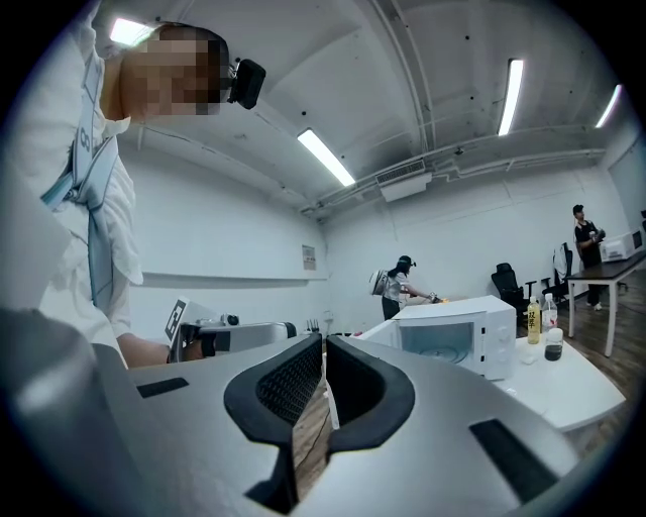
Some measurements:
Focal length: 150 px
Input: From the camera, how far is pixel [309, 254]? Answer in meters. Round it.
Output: 3.35 m
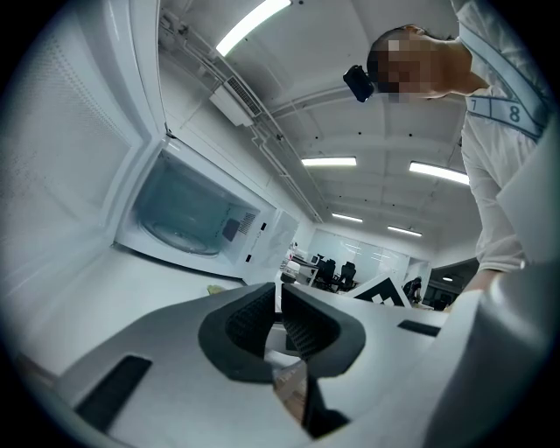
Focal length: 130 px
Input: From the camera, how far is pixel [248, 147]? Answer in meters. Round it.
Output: 3.05 m
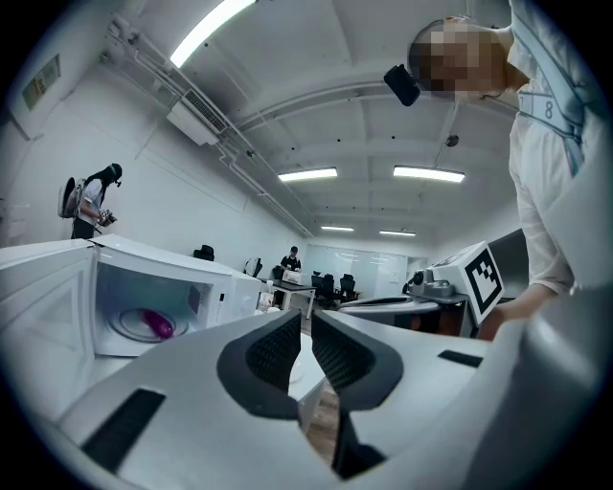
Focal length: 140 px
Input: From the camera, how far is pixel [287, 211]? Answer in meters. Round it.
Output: 4.39 m
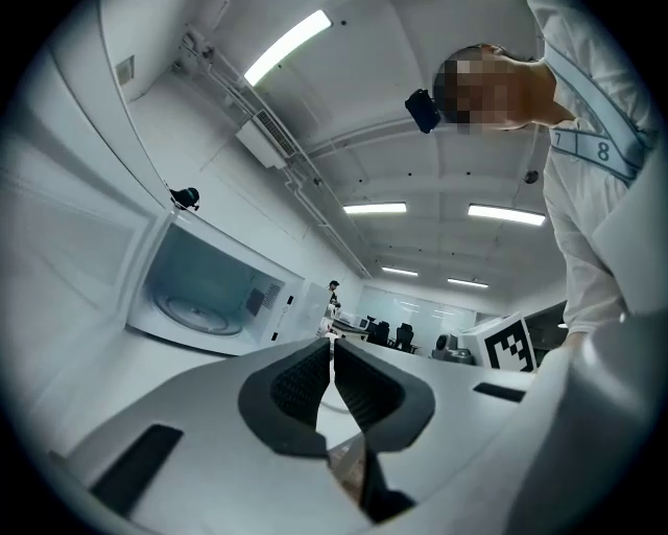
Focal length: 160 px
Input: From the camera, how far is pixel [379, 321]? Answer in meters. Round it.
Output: 5.36 m
